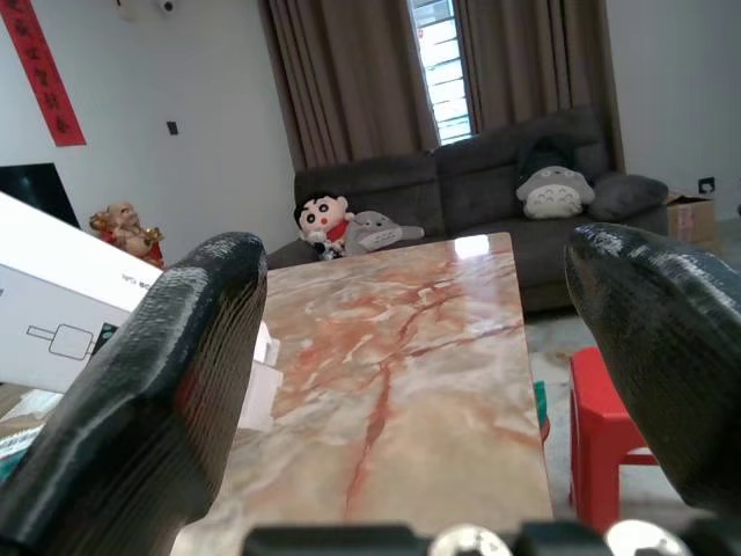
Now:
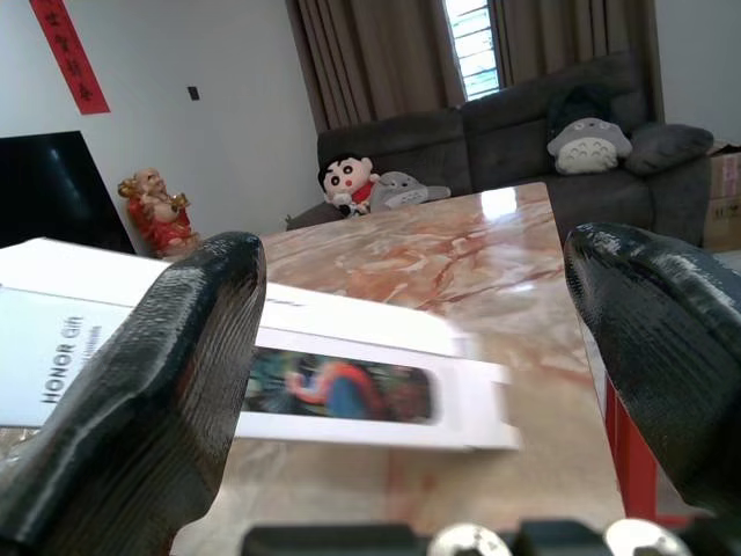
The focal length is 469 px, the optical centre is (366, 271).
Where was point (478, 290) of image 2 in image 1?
[440, 344]
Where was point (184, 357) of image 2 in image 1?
on the gripper
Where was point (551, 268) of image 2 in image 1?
[510, 323]
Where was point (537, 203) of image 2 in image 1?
[501, 254]
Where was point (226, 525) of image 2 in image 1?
out of view
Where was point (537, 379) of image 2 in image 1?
[489, 440]
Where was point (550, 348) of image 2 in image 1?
[504, 408]
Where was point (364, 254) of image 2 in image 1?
[333, 301]
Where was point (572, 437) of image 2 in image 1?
[518, 502]
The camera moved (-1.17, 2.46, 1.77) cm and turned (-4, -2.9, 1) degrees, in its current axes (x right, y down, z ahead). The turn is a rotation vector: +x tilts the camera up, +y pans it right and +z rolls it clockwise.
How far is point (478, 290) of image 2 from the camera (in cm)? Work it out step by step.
Match in image 1: (440, 344)
Lens distortion: small
Corrected for the turn = (440, 344) rotated by (4, 2.9, -1) degrees = (465, 310)
Disparity in y = 310 − 290 = 20 px
Pixels from centre = 310 − 271 = 39 px
Depth = (focal length × move down − pixels from centre × move ahead) ÷ disparity = (469 × 2.46 − 39 × 1.77) ÷ 20 = (1153.74 − 69.03) ÷ 20 = 1084.71 ÷ 20 = 54.2 cm
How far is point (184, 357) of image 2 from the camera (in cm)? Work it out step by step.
Match in image 1: it moves with the camera, so can't triangulate
Depth by eye ≈ 6.0 cm
